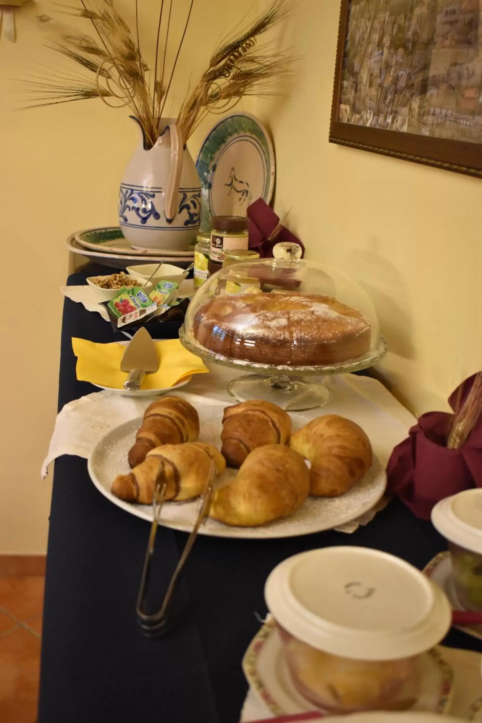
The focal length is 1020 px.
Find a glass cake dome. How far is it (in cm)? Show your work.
Pixel: (282, 327)
Endpoints: (186, 317), (384, 340)
Apparent span = sqrt((384 - 186)^2 + (340 - 317)^2) = 199 px
True span ≈ 27.0 cm
Distance from the camera = focal length * true span / apparent span = 1020 * 27.0 / 199 = 138.4 cm
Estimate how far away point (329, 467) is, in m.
1.104
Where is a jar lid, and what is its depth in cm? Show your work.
Pixel: (357, 603)
Endpoints: (266, 585), (449, 622)
Apparent span = sqrt((449 - 266)^2 + (622 - 585)^2) = 187 px
True span ≈ 15.2 cm
Distance from the camera = focal length * true span / apparent span = 1020 * 15.2 / 187 = 82.9 cm
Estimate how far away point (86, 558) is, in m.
1.016
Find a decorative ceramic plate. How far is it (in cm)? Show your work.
Pixel: (188, 511)
Endpoints: (88, 463), (370, 509)
Apparent span = sqrt((370 - 88)^2 + (509 - 463)^2) = 286 px
True span ≈ 31.1 cm
Distance from the camera = focal length * true span / apparent span = 1020 * 31.1 / 286 = 110.9 cm
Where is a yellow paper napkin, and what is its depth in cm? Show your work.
Pixel: (111, 358)
Endpoints: (78, 361), (205, 367)
Apparent span = sqrt((205 - 78)^2 + (367 - 361)^2) = 127 px
True span ≈ 17.7 cm
Distance from the camera = focal length * true span / apparent span = 1020 * 17.7 / 127 = 142.2 cm
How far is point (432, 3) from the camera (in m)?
1.291
